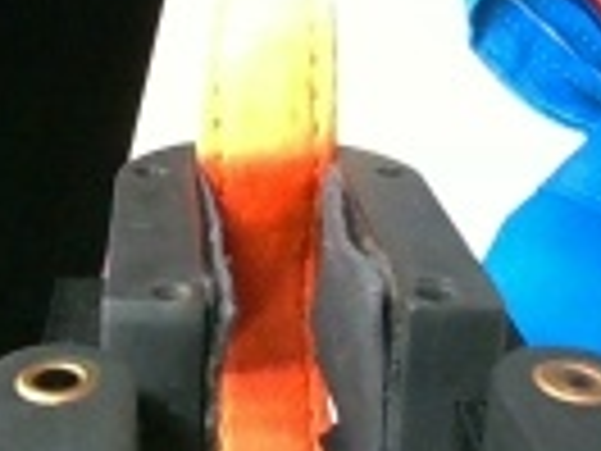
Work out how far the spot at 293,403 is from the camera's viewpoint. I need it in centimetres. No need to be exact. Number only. 12
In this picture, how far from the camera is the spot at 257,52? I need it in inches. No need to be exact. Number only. 4
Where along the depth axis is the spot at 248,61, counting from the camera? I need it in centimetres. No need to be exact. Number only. 11
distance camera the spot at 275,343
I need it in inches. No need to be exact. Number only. 5
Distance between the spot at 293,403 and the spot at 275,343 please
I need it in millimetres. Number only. 8
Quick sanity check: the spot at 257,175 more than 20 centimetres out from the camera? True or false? false
